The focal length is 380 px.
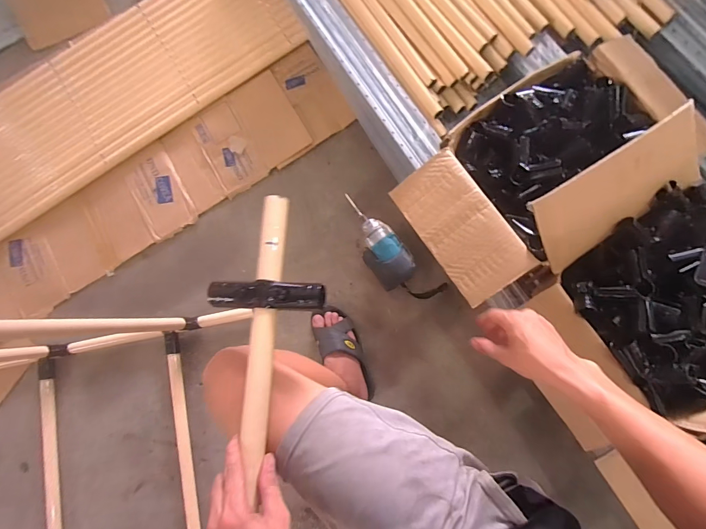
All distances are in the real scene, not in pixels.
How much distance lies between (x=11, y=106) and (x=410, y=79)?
1.108m

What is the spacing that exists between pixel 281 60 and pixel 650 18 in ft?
2.812

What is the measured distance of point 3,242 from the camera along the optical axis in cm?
107.0

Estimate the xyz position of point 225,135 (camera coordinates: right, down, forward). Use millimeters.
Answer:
(-342, -346, 1085)

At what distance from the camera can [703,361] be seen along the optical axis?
0.541m

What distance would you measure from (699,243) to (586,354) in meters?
0.237

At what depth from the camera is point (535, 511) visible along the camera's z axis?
0.402m

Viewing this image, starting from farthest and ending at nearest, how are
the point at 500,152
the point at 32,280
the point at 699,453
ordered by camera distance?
the point at 32,280, the point at 500,152, the point at 699,453

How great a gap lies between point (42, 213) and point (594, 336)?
1340mm

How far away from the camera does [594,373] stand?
40.8cm

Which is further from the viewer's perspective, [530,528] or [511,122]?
[511,122]

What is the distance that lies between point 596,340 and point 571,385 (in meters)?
0.238

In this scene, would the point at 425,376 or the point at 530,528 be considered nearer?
the point at 530,528

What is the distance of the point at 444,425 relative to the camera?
0.857m

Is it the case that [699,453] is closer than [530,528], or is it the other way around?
[699,453]

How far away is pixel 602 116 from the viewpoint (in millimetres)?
664

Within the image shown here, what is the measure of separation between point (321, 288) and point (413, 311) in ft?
1.708

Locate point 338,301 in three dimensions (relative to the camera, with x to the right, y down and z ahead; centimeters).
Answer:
(-3.2, 9.4, 93.7)

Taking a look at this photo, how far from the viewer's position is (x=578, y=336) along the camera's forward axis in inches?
23.48

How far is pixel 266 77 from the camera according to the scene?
109.3cm

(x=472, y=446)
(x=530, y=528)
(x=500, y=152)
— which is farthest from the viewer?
(x=472, y=446)

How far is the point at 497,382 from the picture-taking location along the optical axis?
0.843m

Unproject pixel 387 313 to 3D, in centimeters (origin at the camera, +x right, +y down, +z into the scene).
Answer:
(8.7, 12.2, 91.5)
